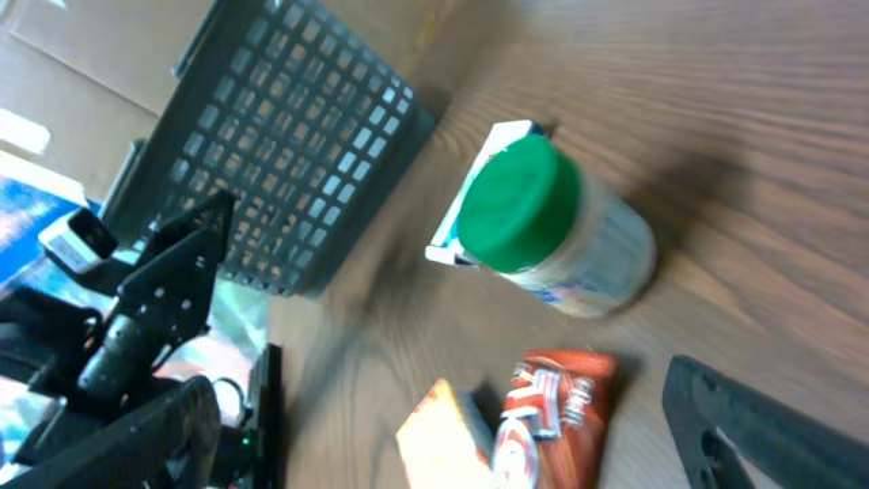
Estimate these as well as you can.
> Looking at the picture, what's the actual width of the jar? Tell me briefly.
Around 62 millimetres, I'd say.
> Longest side of the jar — how long? Tell me briefly.
around 98 millimetres
> What's the length of the vector from the orange-red snack bar wrapper at (557, 405) to the jar at (550, 230)? Tell me briefly.
About 85 millimetres apart.
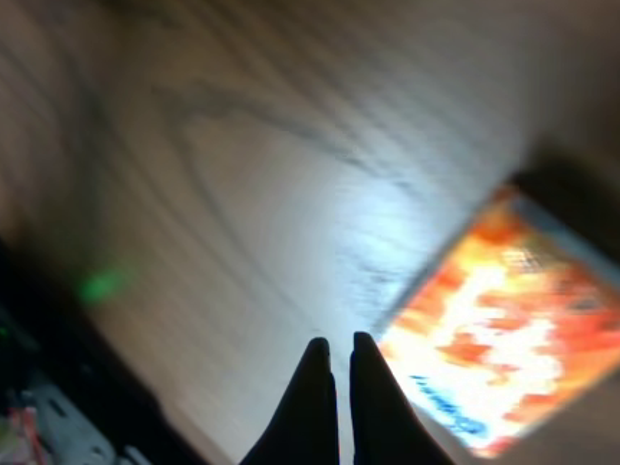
> Looking at the picture, what's the actual width of the orange-red snack bar wrapper? Tell me briefly.
Around 54 millimetres, I'd say.
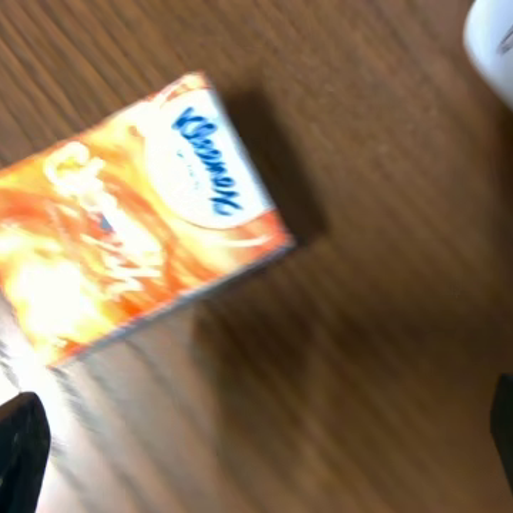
> Looking at the picture, what's the actual width of the box? Tell me briefly.
Around 68 millimetres, I'd say.
